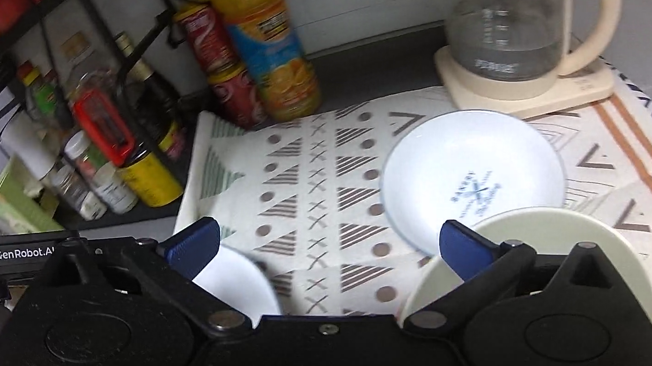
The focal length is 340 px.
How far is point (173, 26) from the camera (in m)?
0.421
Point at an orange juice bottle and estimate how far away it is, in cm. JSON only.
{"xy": [259, 29], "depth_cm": 39.0}
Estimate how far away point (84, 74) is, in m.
0.307
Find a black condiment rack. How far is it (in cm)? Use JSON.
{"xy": [65, 66], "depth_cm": 29.9}
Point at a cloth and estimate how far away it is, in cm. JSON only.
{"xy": [314, 185], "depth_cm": 39.1}
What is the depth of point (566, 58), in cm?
33.1
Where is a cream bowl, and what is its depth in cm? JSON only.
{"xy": [548, 245], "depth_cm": 17.6}
